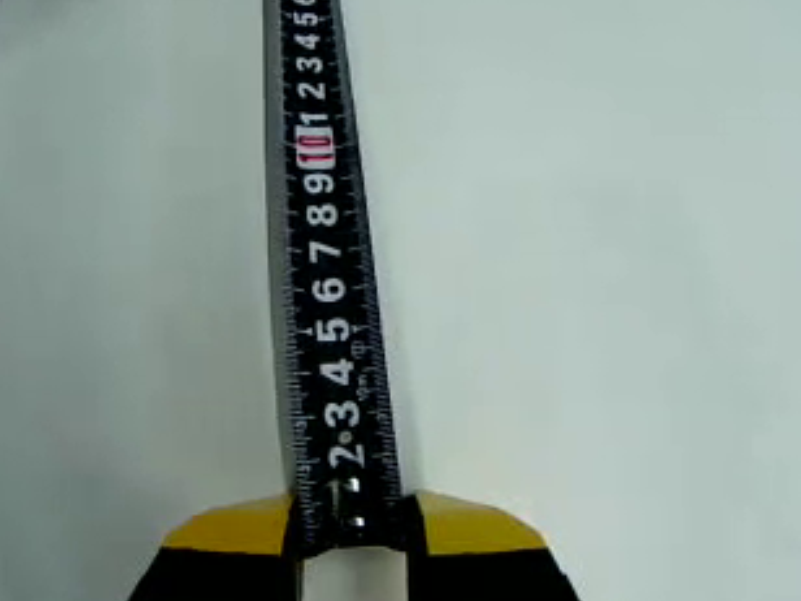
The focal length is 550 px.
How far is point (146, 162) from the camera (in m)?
0.162
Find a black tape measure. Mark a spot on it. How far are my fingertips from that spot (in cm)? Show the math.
Where the fingertips would meet: pixel (354, 489), depth ≈ 12.5 cm
Black tape measure: pixel (331, 352), depth ≈ 12.4 cm
Forward = object depth − fingertip depth = 12.4 − 12.5 = -0.1 cm
Right of the fingertips ≈ -0.5 cm
Down from the fingertips ≈ -3.5 cm
Total distance = √(forward² + right² + down²) = √((-0.1)² + (-0.5)² + (-3.5)²) = 3.5 cm
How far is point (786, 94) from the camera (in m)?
0.163
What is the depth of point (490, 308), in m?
0.142
